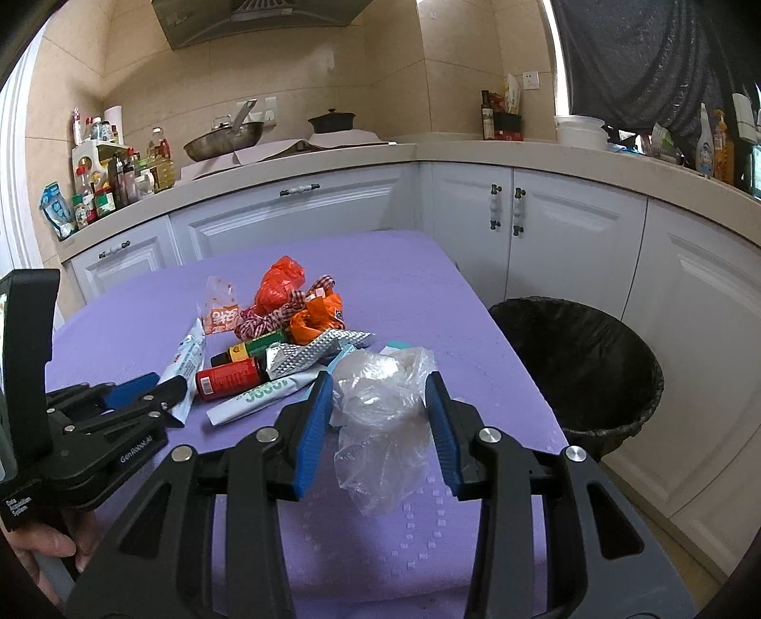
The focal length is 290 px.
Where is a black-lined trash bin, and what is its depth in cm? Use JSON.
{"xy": [600, 379], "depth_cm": 33.8}
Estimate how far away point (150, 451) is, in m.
0.096
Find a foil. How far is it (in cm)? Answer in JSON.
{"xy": [286, 360], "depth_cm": 19.7}
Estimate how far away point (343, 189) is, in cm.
83.7
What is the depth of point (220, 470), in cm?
6.2
